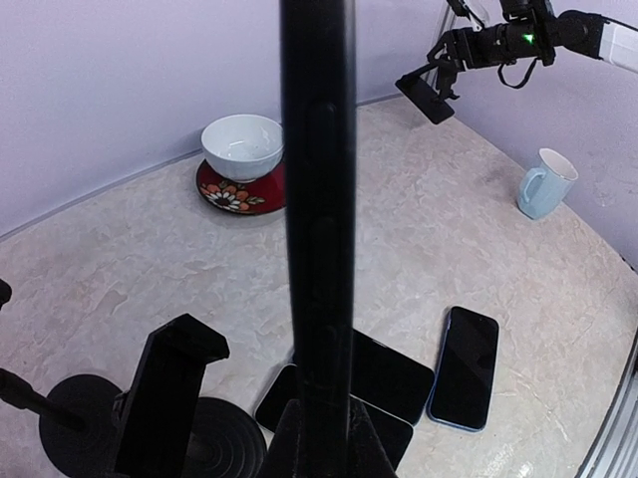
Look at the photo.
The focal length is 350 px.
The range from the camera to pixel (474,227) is 51.6 cm.
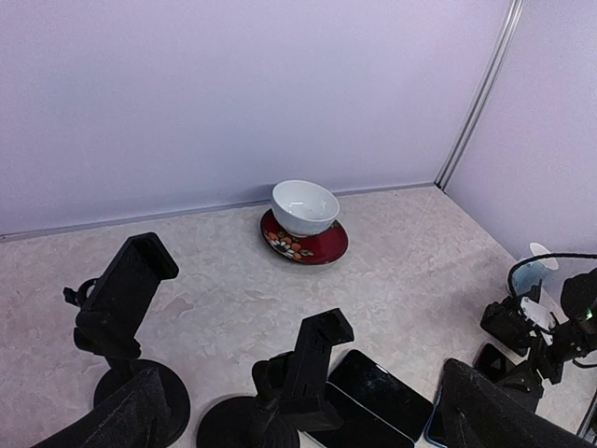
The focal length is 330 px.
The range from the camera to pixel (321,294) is 50.3 cm.
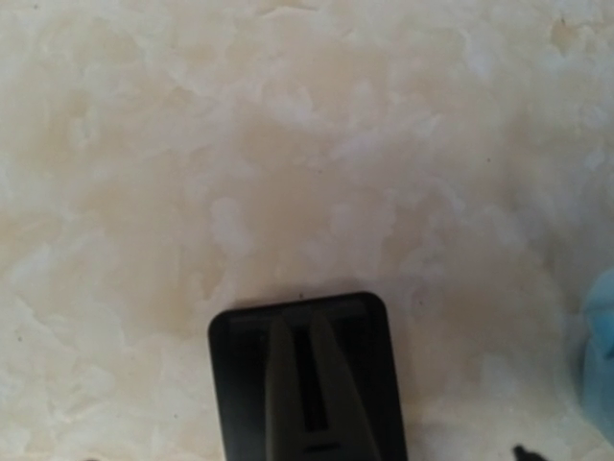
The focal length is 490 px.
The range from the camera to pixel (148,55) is 20.8 cm.
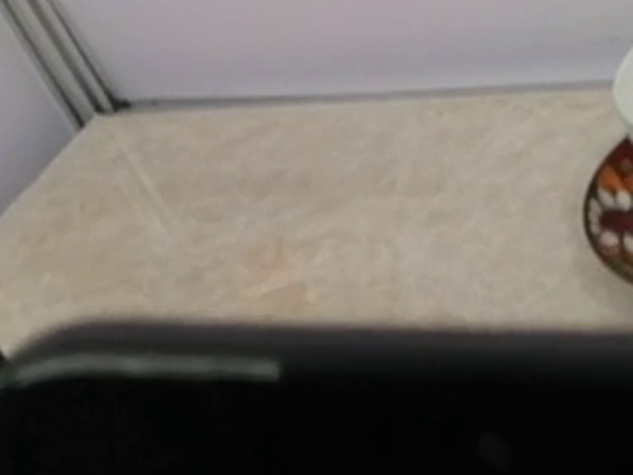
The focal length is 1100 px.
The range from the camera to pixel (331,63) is 80.7 cm.
